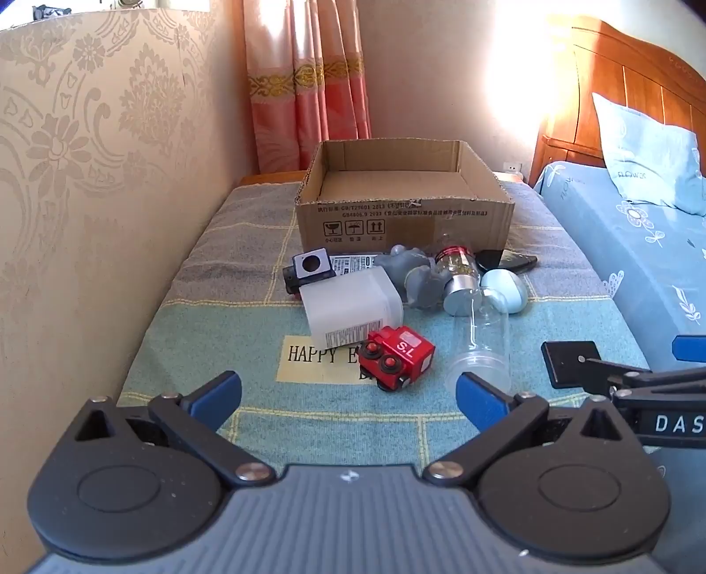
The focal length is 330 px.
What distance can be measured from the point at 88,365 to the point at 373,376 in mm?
274

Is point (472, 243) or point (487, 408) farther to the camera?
point (472, 243)

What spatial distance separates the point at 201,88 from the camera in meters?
0.42

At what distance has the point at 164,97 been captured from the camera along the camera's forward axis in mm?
329

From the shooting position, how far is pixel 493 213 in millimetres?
341

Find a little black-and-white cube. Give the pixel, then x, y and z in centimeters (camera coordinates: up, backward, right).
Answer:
[311, 265], at (3.0, -31.7, -3.6)

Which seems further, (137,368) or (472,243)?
(472,243)

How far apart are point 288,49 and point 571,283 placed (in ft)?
2.06

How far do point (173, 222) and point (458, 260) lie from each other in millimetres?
367

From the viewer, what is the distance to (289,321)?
327 mm

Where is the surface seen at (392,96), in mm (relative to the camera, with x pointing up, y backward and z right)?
(726, -1024, 158)

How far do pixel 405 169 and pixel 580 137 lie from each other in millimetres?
872

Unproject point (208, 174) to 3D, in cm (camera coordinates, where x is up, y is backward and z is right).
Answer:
(20.7, -49.3, -23.7)

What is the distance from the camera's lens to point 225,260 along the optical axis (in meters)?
0.39

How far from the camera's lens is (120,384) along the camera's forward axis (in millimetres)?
282

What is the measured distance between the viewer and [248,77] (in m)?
0.55

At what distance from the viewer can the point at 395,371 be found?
248 millimetres

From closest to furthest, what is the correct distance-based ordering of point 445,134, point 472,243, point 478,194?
point 472,243 < point 478,194 < point 445,134
